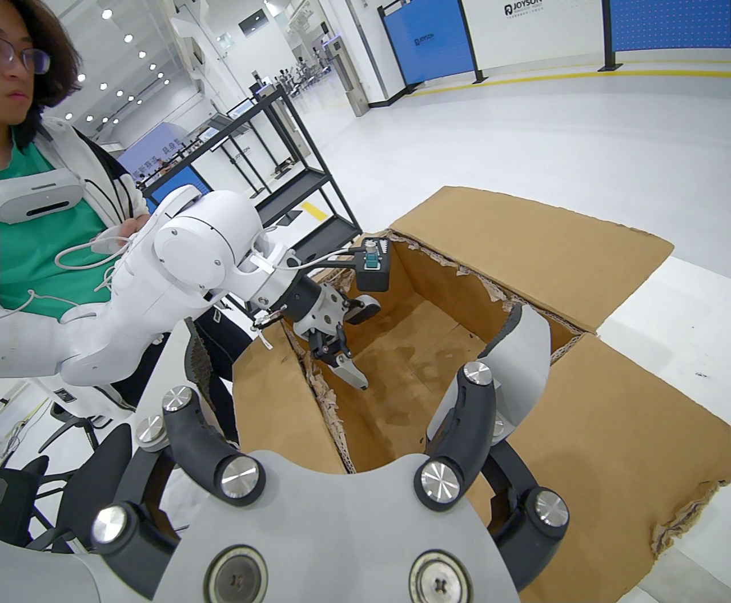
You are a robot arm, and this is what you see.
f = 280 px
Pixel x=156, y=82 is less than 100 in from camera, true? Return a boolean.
False
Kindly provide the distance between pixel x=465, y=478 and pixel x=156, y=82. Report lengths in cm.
Around 691.3 cm.
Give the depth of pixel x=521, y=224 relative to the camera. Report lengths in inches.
Around 12.6 in.
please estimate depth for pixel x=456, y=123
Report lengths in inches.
Around 103.8 in.
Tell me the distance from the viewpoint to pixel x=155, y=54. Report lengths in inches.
Around 170.1 in.
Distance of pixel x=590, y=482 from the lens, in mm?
Around 165 mm.
